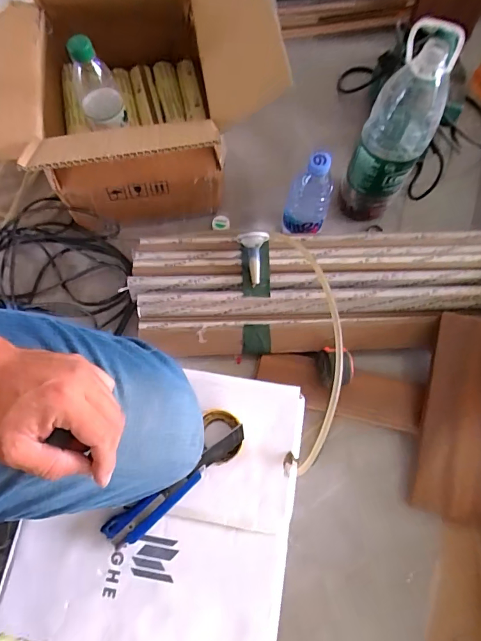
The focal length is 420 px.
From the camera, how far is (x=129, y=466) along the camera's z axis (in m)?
0.383

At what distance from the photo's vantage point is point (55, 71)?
2.723 ft

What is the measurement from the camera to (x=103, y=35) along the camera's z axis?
80.4 centimetres

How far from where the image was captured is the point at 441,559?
2.019 feet

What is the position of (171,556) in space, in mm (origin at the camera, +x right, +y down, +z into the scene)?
(-81, 276, 486)

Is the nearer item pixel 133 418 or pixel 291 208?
pixel 133 418

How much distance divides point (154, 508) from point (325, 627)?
0.334 metres

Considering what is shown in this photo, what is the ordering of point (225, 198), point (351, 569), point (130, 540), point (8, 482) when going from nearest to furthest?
point (8, 482) → point (130, 540) → point (351, 569) → point (225, 198)

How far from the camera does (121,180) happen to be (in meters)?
0.667

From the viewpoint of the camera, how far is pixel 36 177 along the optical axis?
0.798m

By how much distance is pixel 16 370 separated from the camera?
1.046 feet

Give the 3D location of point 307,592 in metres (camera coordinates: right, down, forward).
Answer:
(0.100, 0.403, 0.615)

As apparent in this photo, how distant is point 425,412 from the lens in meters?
0.651

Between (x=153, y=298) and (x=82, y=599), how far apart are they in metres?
0.398

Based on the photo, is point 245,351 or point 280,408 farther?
point 245,351

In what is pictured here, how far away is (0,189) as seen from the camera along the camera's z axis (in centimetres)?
81.7

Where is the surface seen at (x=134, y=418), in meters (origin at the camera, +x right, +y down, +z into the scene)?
(-0.099, 0.092, 0.388)

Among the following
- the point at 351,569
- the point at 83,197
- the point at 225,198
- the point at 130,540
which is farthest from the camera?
the point at 225,198

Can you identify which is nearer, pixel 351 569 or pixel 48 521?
pixel 48 521

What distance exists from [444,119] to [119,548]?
3.051 feet

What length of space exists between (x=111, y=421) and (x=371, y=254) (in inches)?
20.22

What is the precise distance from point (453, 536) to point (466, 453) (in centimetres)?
12.4

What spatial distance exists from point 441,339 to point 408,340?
2.46 inches
